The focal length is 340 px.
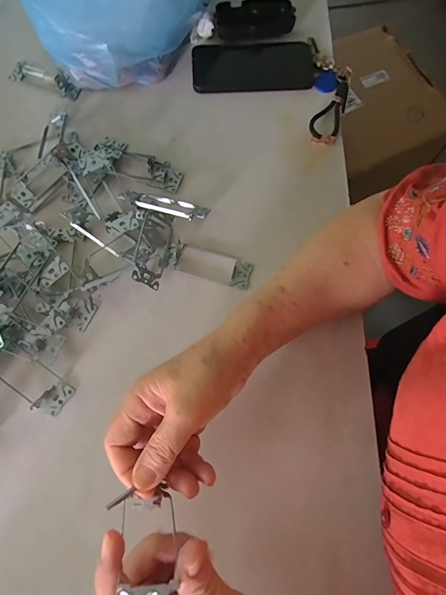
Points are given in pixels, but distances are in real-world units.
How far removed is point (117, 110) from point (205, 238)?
8.87 inches

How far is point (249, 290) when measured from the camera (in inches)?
15.23

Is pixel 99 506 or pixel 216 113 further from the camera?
pixel 216 113

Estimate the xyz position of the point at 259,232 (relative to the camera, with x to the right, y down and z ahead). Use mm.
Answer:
(44, -79, 410)

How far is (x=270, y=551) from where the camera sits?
1.013 ft

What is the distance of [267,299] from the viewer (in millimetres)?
301

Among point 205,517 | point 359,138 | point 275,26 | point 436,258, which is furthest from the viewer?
point 359,138

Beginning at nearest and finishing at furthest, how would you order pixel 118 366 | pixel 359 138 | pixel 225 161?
1. pixel 118 366
2. pixel 225 161
3. pixel 359 138

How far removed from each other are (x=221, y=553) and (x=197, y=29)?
63.6 cm

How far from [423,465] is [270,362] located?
16.7cm

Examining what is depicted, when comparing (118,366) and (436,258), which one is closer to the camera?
(436,258)

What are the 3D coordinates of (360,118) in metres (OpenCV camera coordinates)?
(0.380, -0.494, 0.936)

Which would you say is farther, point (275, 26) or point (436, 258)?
point (275, 26)

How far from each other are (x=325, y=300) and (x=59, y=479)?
1.021ft

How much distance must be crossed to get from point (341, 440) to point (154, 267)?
273 mm

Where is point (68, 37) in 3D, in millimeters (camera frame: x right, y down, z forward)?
(-187, -315, 411)

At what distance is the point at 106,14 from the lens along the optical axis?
1.309 feet

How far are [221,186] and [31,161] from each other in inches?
9.48

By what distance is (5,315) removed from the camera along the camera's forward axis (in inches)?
14.04

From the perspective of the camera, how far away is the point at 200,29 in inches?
19.00

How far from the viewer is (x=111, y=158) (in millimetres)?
412

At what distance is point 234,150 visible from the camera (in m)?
0.445

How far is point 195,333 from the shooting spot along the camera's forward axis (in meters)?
0.386
